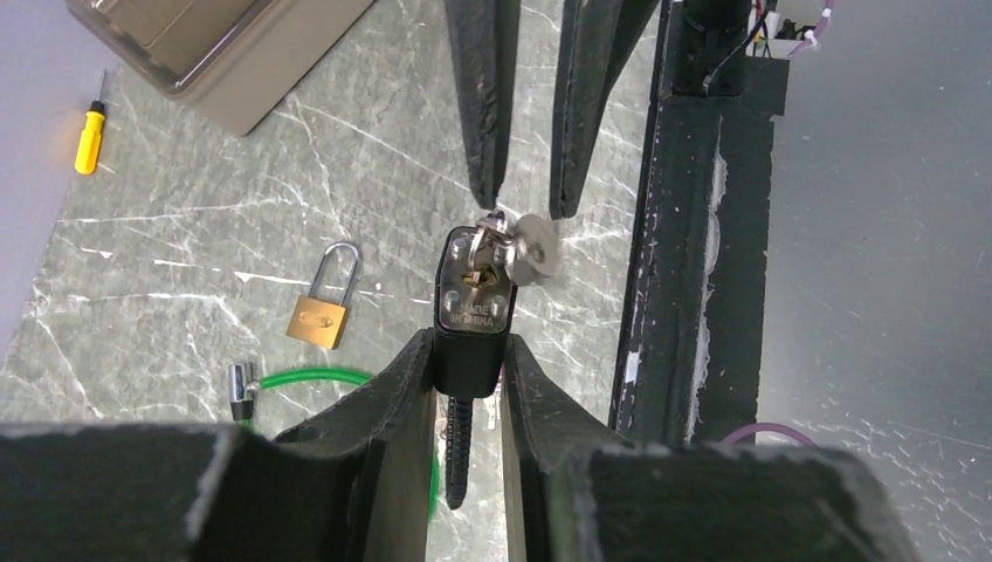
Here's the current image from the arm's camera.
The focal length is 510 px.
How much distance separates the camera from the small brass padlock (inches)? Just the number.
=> 20.8
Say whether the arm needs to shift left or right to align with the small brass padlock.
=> left
